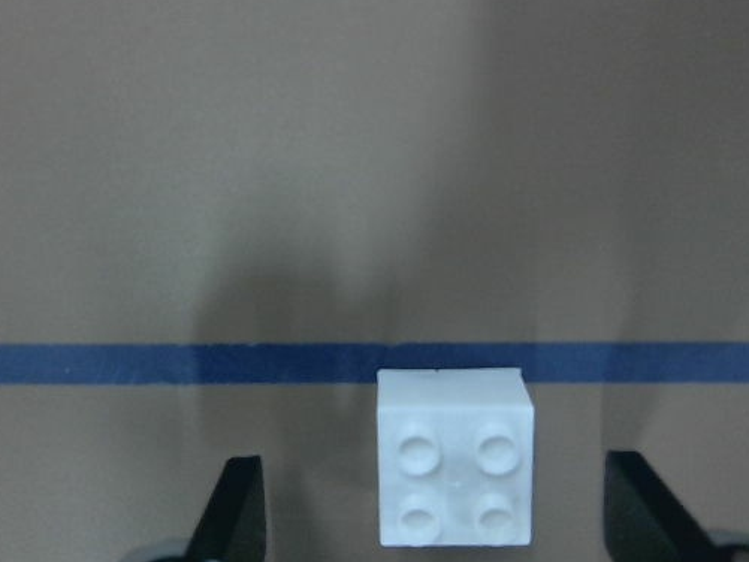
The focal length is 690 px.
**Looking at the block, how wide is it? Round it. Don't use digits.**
three centimetres

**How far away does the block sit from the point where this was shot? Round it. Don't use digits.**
fourteen centimetres

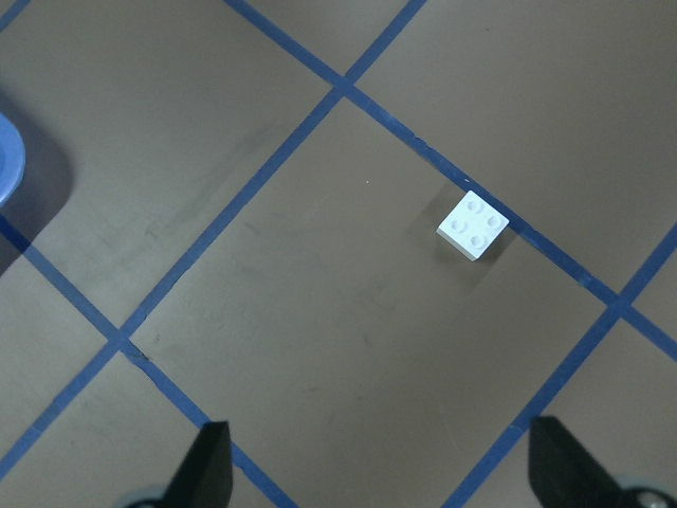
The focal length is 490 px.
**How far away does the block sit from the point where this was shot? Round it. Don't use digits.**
thirty-one centimetres

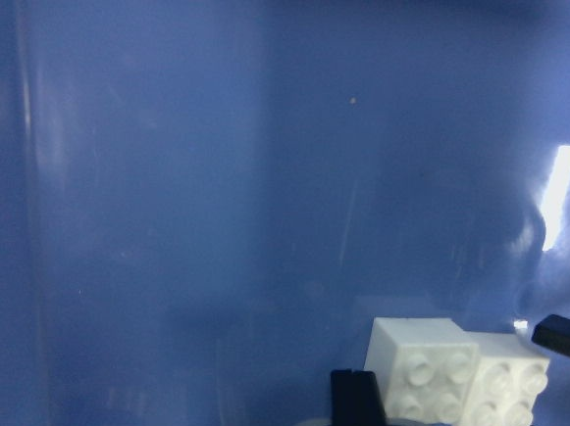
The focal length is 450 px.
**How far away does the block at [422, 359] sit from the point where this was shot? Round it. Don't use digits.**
fifteen centimetres

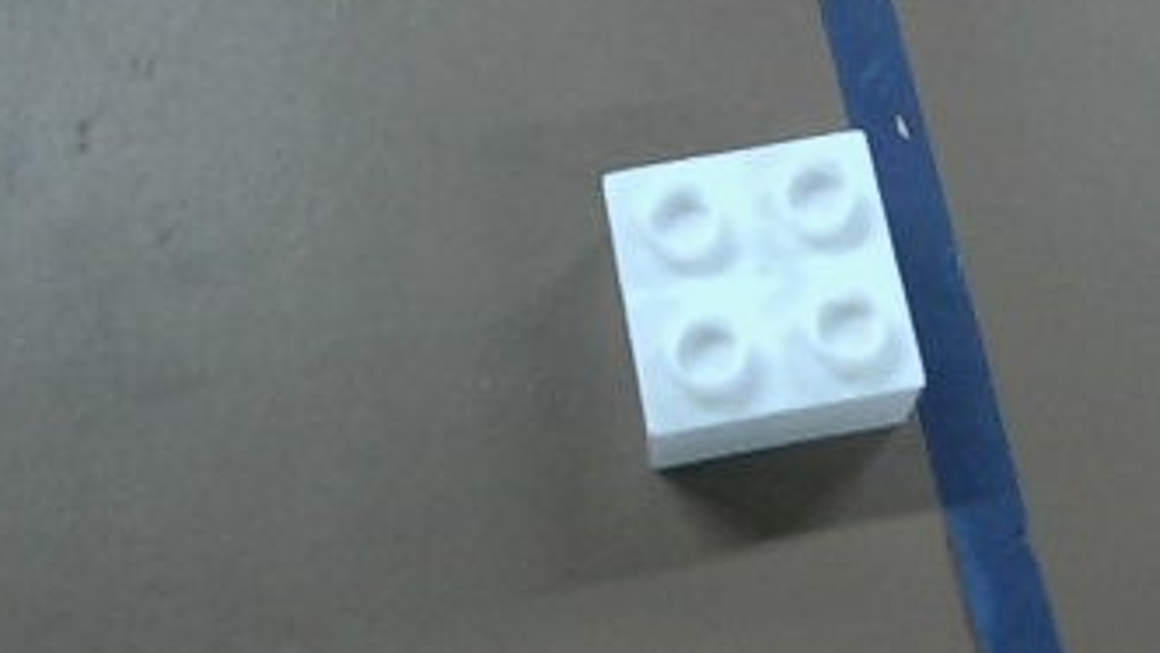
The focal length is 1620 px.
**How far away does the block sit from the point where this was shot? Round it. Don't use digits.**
eighteen centimetres

